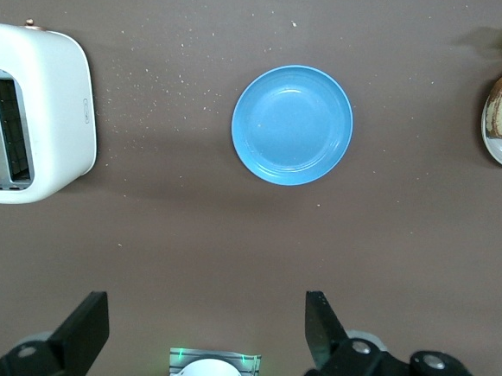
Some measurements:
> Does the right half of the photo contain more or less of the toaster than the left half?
Less
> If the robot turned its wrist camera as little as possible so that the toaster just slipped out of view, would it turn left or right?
Right
